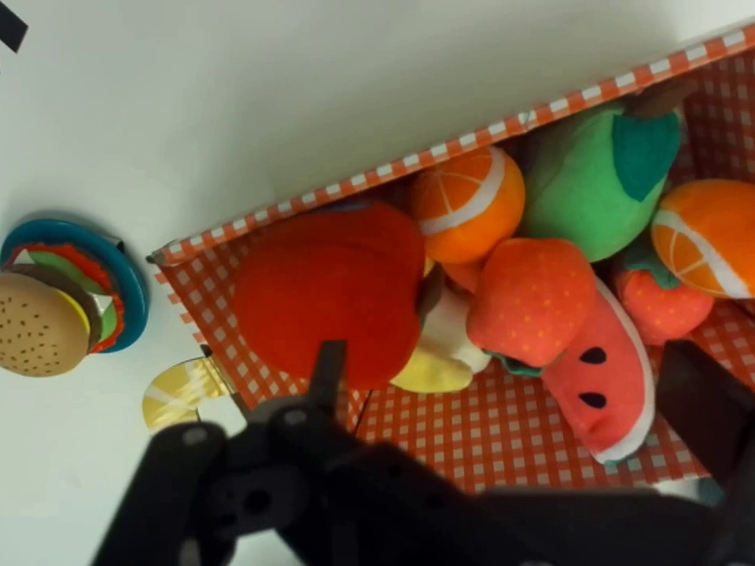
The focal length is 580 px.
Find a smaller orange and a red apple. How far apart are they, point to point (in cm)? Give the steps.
Smaller orange: pixel (727, 238), depth: about 22.6 cm
Red apple: pixel (335, 287), depth: about 20.1 cm
Offset in the image plane: about 15.2 cm
Depth offset = 22.6 - 20.1 = 2.5 cm
Straight-line distance = sqrt(offset in the image plane^2 + depth offset^2) = sqrt(15.2^2 + 2.5^2) = 15.4 cm
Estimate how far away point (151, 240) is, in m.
0.355
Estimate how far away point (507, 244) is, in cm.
24.2
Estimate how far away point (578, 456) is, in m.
0.292
